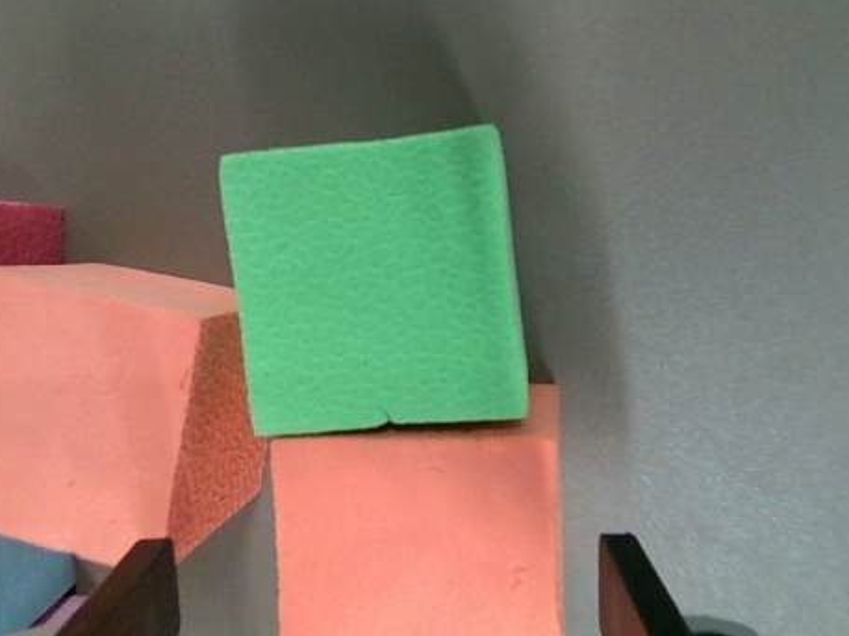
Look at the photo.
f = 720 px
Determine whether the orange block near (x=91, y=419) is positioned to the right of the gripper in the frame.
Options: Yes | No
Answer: No
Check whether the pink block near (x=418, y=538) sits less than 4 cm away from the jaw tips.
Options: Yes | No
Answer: Yes
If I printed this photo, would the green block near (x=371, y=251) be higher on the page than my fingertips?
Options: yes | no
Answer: yes
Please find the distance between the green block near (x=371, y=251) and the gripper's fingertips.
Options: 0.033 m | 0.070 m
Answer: 0.070 m
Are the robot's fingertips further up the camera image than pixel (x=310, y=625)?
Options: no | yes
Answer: yes
